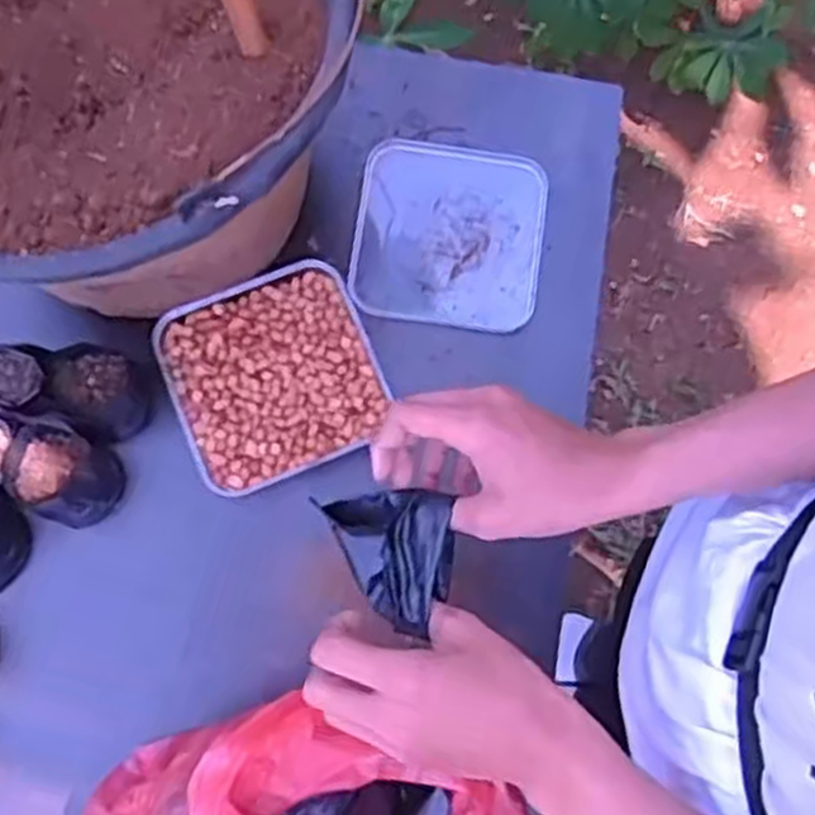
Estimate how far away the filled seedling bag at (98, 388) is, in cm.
72.4
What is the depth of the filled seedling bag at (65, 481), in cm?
70.9
